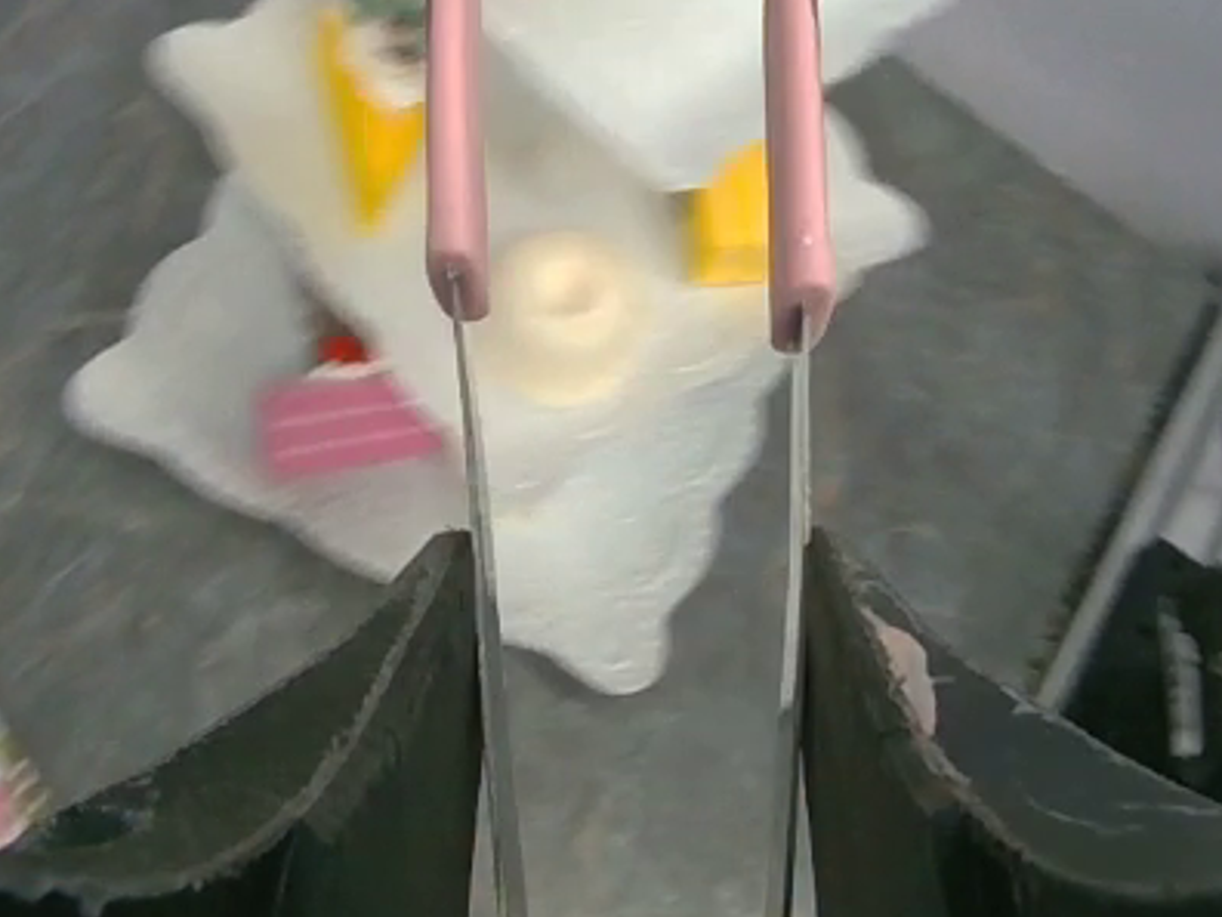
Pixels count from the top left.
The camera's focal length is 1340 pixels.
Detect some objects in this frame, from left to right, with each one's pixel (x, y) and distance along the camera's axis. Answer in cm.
- pink block: [316, 424]; 49.8 cm
- yellow block: [378, 143]; 41.7 cm
- white tiered tray: [594, 569]; 53.6 cm
- yellow block: [729, 217]; 44.5 cm

